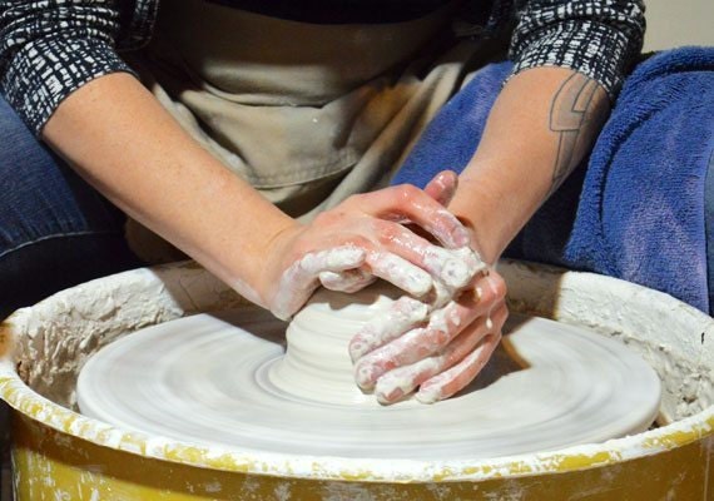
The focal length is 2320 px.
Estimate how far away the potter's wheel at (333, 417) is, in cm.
130.0
